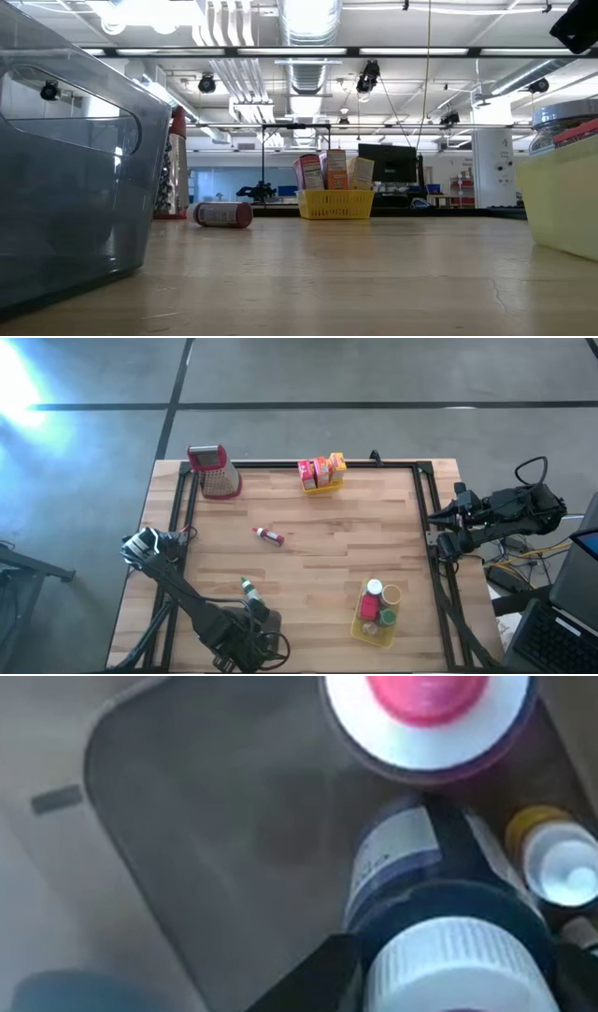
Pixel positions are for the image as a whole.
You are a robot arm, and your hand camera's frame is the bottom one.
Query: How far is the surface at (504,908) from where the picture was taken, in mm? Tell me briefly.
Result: The estimated depth of the surface at (504,908) from the camera is 104 millimeters.
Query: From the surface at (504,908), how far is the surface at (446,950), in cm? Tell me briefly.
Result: A string stretched from the surface at (504,908) to the surface at (446,950) would measure 1.6 centimeters.
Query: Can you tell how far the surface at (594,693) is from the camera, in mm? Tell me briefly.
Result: In camera coordinates, the surface at (594,693) has a depth of 189 millimeters.
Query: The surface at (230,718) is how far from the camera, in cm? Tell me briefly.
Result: The distance from the camera to the surface at (230,718) is 20.3 centimeters.
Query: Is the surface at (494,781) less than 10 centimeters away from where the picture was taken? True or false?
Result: false
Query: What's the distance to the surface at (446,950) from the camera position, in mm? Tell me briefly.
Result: The estimated depth of the surface at (446,950) from the camera is 93 millimeters.
